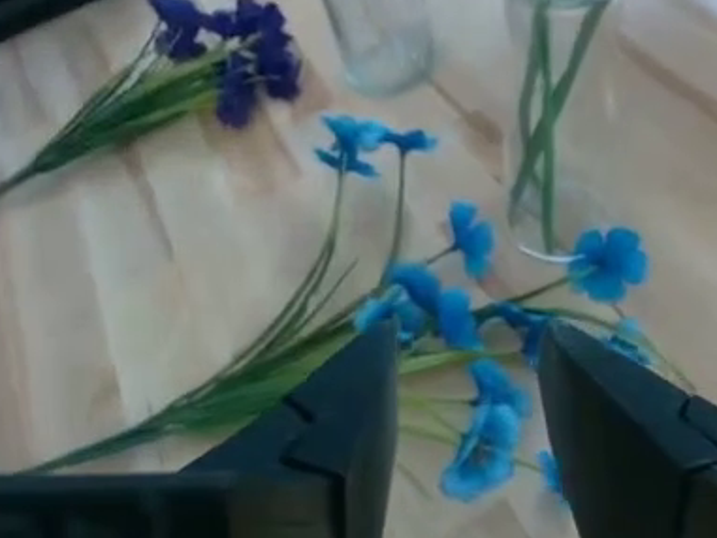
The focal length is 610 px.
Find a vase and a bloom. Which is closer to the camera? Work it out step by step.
Vase: pixel (571, 121), depth ≈ 25.5 cm
Bloom: pixel (608, 268), depth ≈ 28.2 cm
Depths: 25.5 < 28.2
Closer to the camera: vase
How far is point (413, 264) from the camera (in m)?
0.290
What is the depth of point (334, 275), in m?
0.317
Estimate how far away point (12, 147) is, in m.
0.433
